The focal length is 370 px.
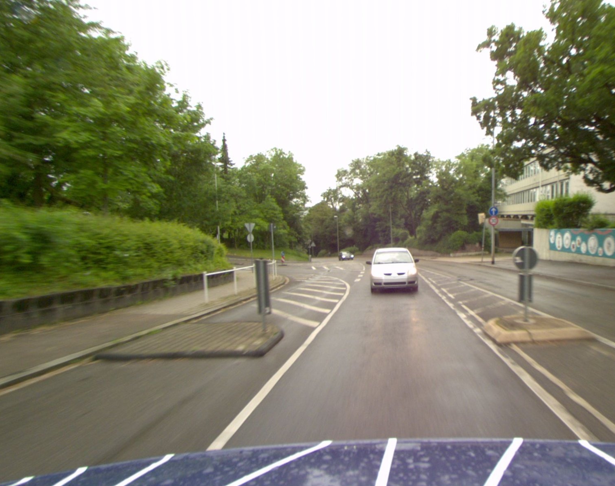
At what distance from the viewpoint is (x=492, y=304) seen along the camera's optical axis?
9.29 metres

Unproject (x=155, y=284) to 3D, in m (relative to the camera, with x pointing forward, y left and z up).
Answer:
(12.23, 4.19, -1.23)

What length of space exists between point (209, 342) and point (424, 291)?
328 inches

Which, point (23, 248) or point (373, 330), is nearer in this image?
point (373, 330)

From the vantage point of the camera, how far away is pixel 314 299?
12.8m

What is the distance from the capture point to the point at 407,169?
46712 mm

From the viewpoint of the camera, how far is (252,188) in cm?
5421

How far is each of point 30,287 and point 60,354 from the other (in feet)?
8.99

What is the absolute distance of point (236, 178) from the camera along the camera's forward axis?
5054 cm

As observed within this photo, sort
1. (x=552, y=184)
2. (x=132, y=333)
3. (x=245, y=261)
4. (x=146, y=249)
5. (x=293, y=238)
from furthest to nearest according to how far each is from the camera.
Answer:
1. (x=293, y=238)
2. (x=245, y=261)
3. (x=552, y=184)
4. (x=146, y=249)
5. (x=132, y=333)

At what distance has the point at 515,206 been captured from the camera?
176 ft

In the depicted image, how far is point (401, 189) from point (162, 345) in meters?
44.0

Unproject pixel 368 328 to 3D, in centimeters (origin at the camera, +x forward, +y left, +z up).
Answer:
(763, -133, -179)

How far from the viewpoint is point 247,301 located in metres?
12.8

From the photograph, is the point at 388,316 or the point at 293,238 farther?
the point at 293,238

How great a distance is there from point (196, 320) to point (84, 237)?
400cm

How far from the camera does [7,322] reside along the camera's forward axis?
819cm

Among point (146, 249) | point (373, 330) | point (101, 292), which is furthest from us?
point (146, 249)

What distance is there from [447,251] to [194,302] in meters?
35.0

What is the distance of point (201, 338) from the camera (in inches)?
299

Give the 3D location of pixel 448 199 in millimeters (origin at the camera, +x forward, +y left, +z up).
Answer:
(40336, -16399, 5001)

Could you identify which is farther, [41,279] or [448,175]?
[448,175]

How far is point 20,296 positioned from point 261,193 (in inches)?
1996
